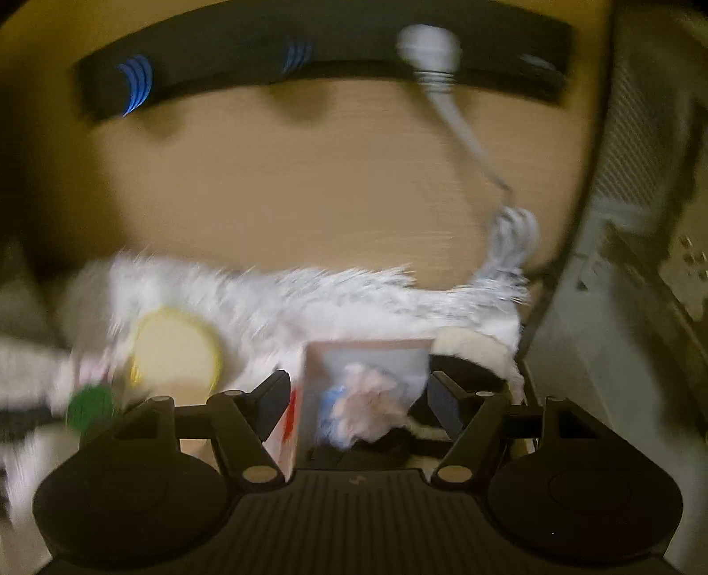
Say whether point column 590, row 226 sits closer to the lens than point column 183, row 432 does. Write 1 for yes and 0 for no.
0
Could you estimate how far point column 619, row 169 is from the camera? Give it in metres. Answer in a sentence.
Point column 619, row 169 is at a depth of 0.199 metres.
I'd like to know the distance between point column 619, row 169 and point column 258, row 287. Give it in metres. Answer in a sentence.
In the real scene, point column 619, row 169 and point column 258, row 287 are separated by 0.370 metres, point to point.
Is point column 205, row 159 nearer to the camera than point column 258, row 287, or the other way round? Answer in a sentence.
Of the two, point column 258, row 287 and point column 205, row 159, the one nearest the camera is point column 205, row 159.
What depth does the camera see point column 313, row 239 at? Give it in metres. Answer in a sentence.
In camera coordinates, point column 313, row 239 has a depth of 0.341 metres.
